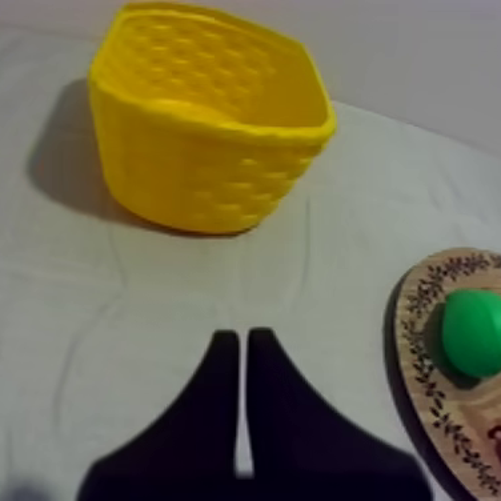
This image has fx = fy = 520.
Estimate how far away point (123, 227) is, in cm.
40.7
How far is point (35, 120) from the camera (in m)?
0.48
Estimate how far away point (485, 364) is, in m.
0.35
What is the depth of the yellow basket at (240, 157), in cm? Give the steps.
True span ≈ 17.0 cm
Opposite edges: (89, 78), (308, 163)
Apparent span = √((308 − 89)² + (163 − 78)²) = 235 px
Depth = focal length × true span / apparent span = 520 × 17.0 / 235 = 37.6 cm
